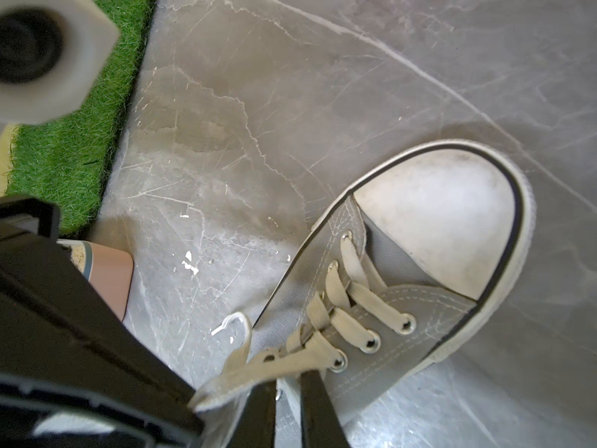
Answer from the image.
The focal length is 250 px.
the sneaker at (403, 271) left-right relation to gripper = right
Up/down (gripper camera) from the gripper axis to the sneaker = up
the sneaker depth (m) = 0.11
